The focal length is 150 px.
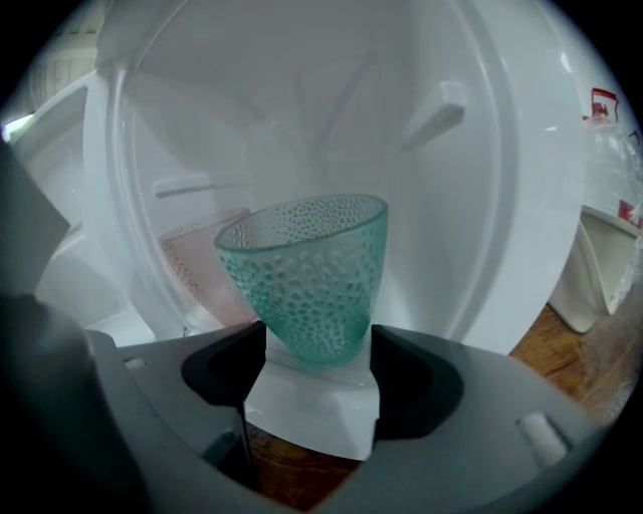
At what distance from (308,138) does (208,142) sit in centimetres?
13.2

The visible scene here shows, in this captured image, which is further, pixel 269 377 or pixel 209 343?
pixel 269 377

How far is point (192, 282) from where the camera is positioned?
89mm

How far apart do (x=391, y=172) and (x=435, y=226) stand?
0.08 m

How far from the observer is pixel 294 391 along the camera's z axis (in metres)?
0.09

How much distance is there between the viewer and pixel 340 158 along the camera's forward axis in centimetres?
16.7

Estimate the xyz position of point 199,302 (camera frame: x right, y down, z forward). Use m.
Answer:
(-0.103, 0.043, 0.105)

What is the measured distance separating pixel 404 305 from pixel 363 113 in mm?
232

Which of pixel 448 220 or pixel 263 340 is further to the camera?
pixel 448 220

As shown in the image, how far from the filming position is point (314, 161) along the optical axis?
0.578 feet

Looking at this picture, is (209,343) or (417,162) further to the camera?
(417,162)

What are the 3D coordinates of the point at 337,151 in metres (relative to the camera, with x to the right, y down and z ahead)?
(0.020, -0.124, 0.164)

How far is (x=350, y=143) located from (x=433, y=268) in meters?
0.18

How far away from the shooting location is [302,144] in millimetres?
170

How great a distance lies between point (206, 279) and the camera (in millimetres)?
91

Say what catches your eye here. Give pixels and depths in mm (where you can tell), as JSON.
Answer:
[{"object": "green cup", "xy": [312, 272]}, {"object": "pink cup", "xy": [192, 262], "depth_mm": 82}]

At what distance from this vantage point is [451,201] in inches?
5.26

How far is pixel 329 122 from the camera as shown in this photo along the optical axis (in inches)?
5.94
